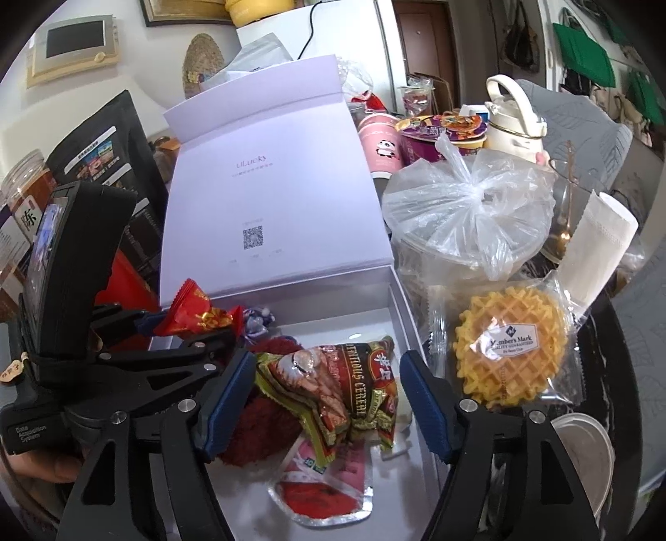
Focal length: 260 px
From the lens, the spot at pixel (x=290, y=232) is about 8 inches away.
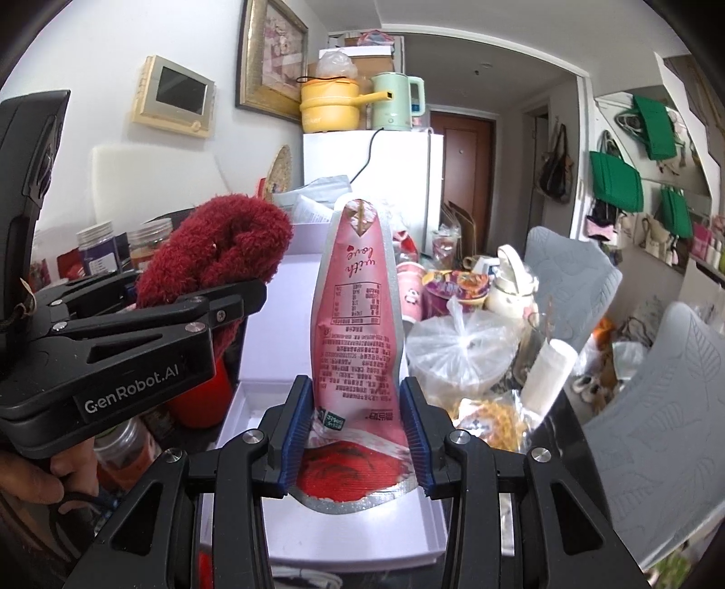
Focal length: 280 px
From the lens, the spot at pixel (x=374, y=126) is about 35 inches away.
